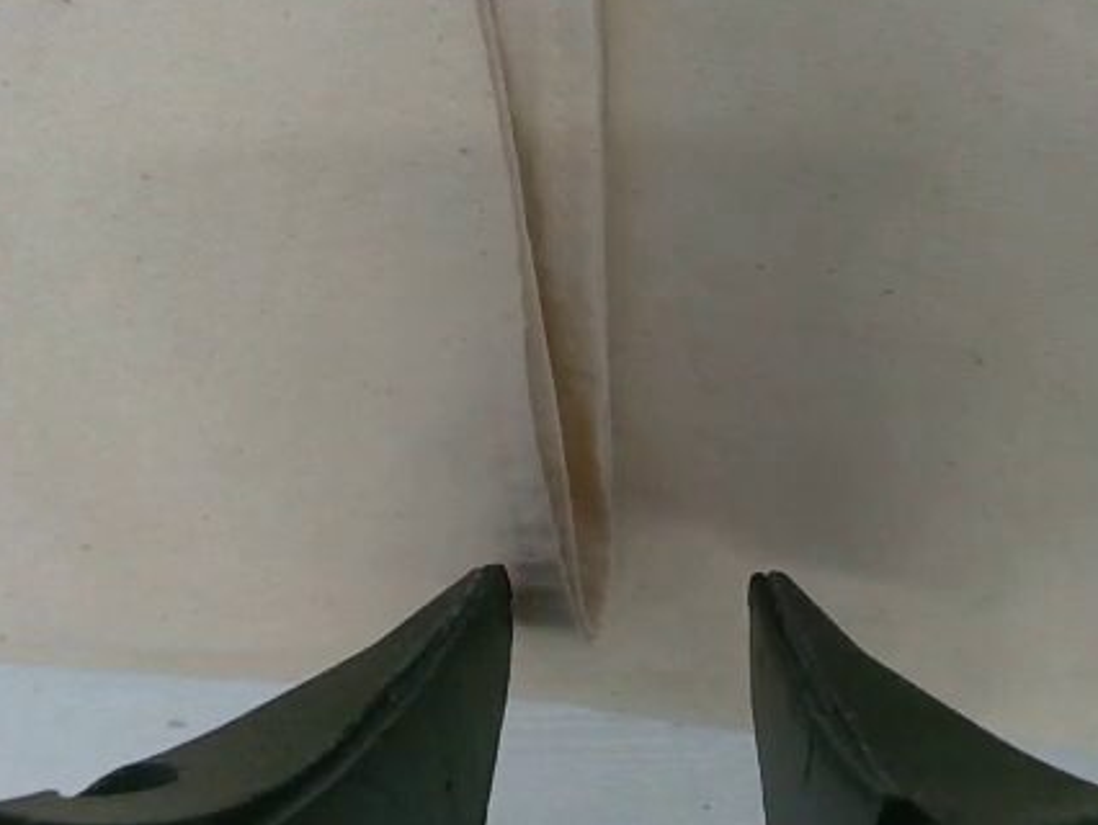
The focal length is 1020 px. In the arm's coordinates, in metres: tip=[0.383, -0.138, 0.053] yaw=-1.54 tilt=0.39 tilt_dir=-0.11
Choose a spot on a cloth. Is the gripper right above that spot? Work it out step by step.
Cloth: pixel (1011, 228)
Spot straight below the gripper: (632, 542)
Gap right in the picture ~ 0.049 m
Gap up in the picture ~ 0.053 m
Picture right, in the arm's axes = (cos(yaw), sin(yaw)) = (cos(-1.54), sin(-1.54)) = (0.031, -1.000)
Picture up, in the arm's axes = (-sin(yaw), cos(yaw)) = (1.000, 0.031)
Move = gap right * picture right + gap up * picture up = 0.049 * (0.031, -1.000) + 0.053 * (1.000, 0.031) = (0.055, -0.047) m
Target = tip + move = (0.383, -0.138) + (0.055, -0.047) = (0.438, -0.185) m
Distance to move = sqrt(0.055**2 + (-0.047)**2) = 0.072 m
Lined up (within 0.02 m)? 0.072 >= 0.02, so no
